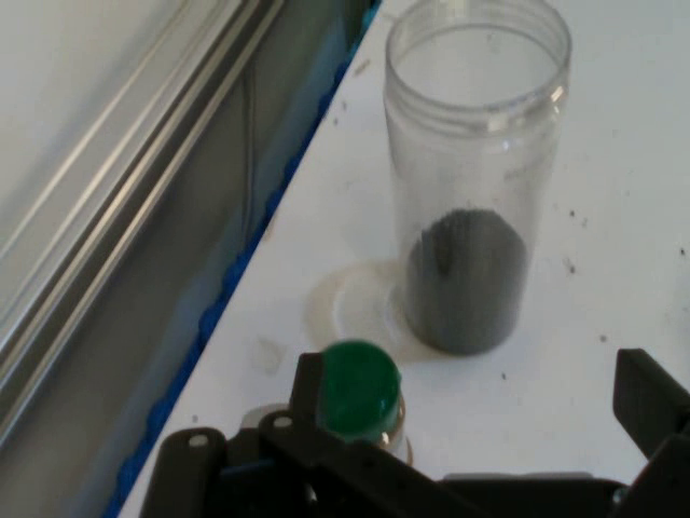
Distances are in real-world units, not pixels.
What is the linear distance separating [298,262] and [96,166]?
0.180 meters

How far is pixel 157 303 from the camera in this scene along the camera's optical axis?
0.680 metres

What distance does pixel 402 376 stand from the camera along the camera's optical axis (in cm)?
35.2

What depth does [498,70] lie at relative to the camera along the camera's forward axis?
0.254 metres

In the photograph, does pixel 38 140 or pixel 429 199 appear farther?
pixel 38 140

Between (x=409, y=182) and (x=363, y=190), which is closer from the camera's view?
(x=409, y=182)

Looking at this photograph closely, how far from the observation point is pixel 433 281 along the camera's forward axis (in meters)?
0.298

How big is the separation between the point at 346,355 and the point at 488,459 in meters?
0.116

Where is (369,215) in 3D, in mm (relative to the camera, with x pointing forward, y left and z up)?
(411, -16, 29)

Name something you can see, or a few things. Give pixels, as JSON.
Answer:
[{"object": "clear jar", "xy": [474, 183]}]

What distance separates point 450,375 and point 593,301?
0.291 ft

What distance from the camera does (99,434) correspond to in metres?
0.631

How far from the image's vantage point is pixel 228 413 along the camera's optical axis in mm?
355

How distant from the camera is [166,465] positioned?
0.120 m

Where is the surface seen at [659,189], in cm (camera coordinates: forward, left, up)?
(38.8, -18.6, 4.3)

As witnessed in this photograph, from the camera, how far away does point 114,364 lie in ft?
2.060

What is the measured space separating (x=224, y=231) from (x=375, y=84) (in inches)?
14.47

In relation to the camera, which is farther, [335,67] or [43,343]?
[335,67]
